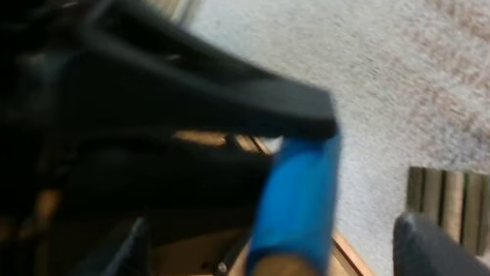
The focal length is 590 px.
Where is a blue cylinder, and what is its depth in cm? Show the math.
Pixel: (286, 270)
Endpoints: (257, 216), (332, 225)
Size in pixels = √((332 - 257)² + (225 - 216)²) = 76 px
True size ≈ 1.6 cm
Depth = focal length · true size / size in pixels = 590 · 1.6 / 76 = 12.4 cm
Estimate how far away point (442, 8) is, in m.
0.349
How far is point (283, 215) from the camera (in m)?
0.122
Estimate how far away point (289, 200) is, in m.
0.127
